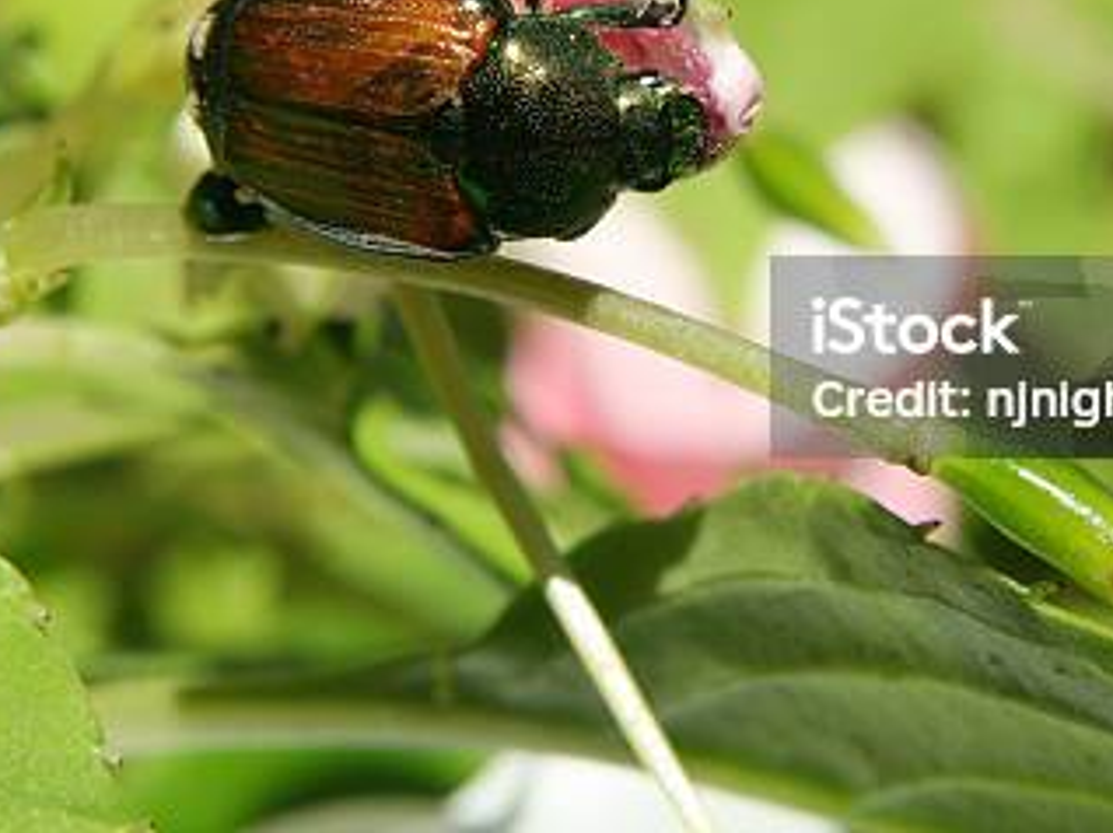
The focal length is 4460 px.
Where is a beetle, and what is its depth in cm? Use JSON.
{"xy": [425, 103], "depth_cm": 10.1}
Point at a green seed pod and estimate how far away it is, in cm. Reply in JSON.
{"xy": [1076, 530], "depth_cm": 9.8}
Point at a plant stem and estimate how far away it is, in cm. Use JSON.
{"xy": [281, 246], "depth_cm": 10.4}
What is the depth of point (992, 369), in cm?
11.4
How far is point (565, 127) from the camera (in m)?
0.101
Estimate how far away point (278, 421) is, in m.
0.120
